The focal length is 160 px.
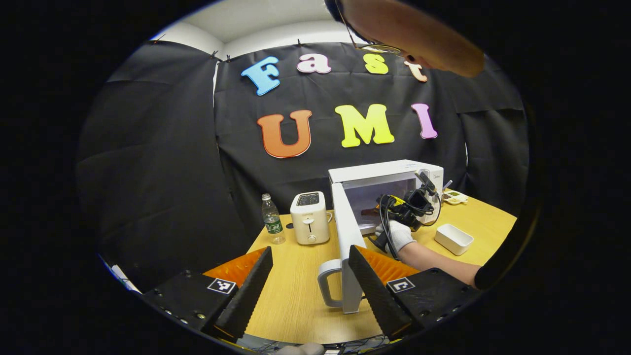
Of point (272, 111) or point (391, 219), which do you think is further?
point (272, 111)

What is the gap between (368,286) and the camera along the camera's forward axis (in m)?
0.08

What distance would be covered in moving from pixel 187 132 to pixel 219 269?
784mm

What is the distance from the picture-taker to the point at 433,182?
0.41 m

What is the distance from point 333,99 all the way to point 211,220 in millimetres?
991

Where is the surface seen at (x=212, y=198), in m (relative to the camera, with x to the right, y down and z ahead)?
(-0.506, 0.111, 0.661)

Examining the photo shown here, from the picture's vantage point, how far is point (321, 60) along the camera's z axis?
28.94 inches

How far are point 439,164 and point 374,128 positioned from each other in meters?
0.56

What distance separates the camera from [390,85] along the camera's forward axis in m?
0.79

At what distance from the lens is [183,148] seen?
531mm

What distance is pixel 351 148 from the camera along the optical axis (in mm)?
841

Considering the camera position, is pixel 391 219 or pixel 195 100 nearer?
pixel 391 219

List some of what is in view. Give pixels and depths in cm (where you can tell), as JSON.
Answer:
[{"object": "small white dish", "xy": [453, 238]}, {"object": "table", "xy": [296, 295], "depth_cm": 27.2}, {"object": "clear water bottle", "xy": [272, 219]}, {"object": "white toaster", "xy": [309, 218], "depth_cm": 46.6}, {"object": "white microwave", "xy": [389, 172], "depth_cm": 45.3}]

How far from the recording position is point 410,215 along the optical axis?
31.4 centimetres

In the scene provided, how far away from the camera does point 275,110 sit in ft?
2.54

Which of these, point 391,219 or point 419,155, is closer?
point 391,219

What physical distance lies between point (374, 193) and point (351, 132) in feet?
1.40

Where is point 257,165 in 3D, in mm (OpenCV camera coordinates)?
(-303, -81, 792)
